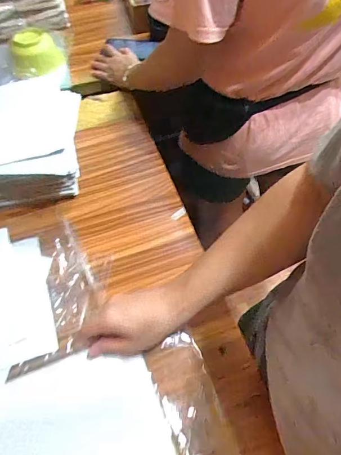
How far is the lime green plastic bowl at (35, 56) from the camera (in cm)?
84.9
